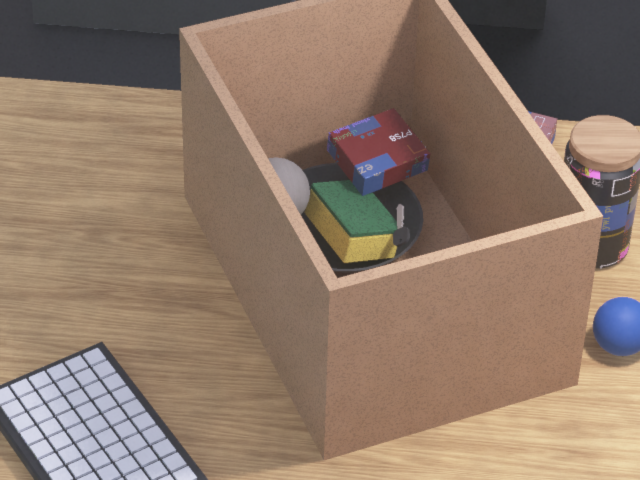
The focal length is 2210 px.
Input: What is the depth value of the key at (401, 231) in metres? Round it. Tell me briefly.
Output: Around 2.1 metres.
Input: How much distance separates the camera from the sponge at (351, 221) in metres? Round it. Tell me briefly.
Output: 2.1 metres.
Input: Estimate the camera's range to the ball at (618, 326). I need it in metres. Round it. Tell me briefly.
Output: It's about 2.1 metres away.
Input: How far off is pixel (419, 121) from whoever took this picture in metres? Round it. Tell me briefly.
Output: Roughly 2.3 metres from the viewpoint.
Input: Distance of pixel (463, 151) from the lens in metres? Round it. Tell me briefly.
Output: I'd say 2.2 metres.
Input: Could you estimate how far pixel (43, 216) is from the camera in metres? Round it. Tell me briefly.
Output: 2.2 metres or so.
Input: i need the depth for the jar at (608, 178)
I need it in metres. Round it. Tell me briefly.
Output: Maybe 2.1 metres.
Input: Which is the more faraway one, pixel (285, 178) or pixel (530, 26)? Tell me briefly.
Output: Pixel (530, 26) is farther.
